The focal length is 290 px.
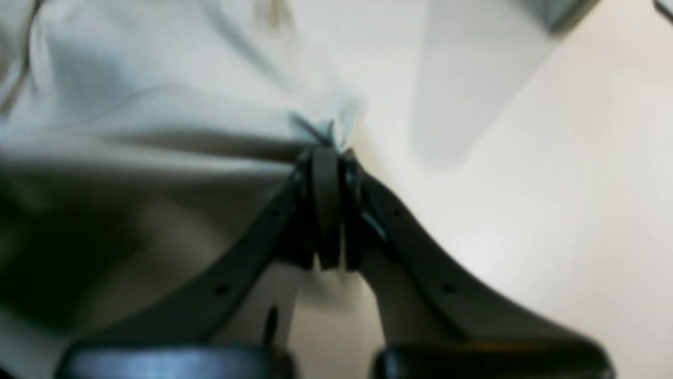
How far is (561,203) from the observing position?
0.308 m

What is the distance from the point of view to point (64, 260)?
217 millimetres

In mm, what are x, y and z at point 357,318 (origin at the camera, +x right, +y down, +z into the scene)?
(16, 105, 236)

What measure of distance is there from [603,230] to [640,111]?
0.180 metres

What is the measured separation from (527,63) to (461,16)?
99 millimetres

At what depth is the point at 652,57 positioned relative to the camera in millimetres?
384

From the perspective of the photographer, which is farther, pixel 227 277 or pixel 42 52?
pixel 42 52

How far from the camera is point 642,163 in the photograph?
1.109 feet

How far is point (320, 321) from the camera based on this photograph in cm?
23.0

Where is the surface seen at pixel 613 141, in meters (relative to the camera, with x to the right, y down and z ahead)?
(0.330, -0.058, 0.340)

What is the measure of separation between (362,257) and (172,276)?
7.66 inches

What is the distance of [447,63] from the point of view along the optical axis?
0.333m

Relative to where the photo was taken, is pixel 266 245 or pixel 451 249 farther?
pixel 451 249

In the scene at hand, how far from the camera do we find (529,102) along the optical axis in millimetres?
336

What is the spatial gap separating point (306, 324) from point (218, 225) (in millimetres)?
106

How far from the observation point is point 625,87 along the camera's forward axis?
36.4 centimetres

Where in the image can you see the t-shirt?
(157,121)

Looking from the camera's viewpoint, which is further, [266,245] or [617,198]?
[617,198]
